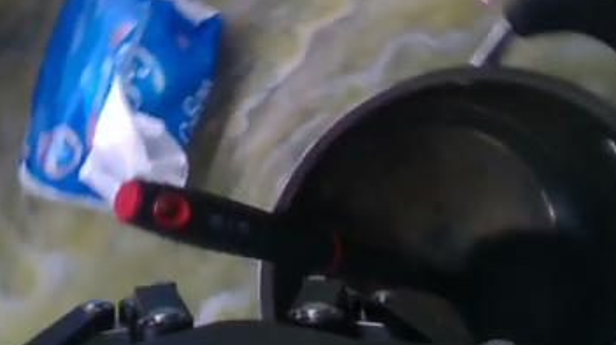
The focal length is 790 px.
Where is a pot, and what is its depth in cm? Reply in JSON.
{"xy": [481, 172], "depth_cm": 52.7}
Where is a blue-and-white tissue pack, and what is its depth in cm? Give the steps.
Pixel: (127, 72)
Opposite edges: (39, 73), (199, 117)
Apparent size = √((199 − 39)² + (117 − 73)²) = 166 px
True size ≈ 10.8 cm
Depth = focal length × true size ÷ apparent size = 790 × 10.8 ÷ 166 = 51.4 cm
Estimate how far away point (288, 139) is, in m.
0.55
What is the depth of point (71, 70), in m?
0.51
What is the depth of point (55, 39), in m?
0.51
